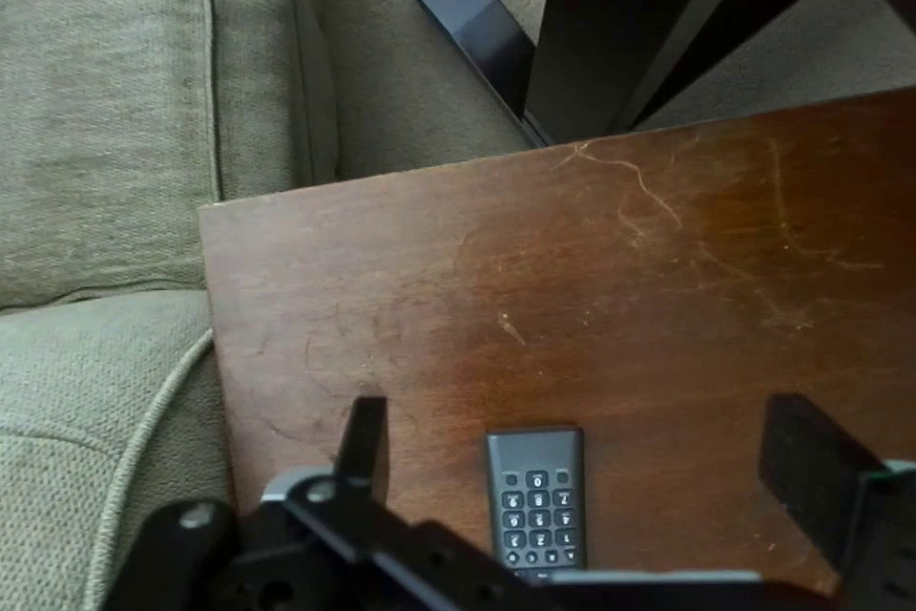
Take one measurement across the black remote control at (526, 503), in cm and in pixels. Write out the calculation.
Physical size ≈ 4.7 cm
Opposite edges: (490, 505), (583, 502)
Size in pixels = √((583 − 490)² + (505 − 502)²) = 93 px
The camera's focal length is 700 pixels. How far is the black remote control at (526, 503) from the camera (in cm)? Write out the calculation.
Distance from the camera = focal length × physical size / size in pixels = 700 × 4.7 / 93 = 35.4 cm
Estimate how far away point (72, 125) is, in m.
0.546
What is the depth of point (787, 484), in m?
0.149
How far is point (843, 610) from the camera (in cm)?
7.9
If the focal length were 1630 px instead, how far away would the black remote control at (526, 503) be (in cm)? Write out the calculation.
Distance from the camera = focal length × physical size / size in pixels = 1630 × 4.7 / 93 = 82.4 cm
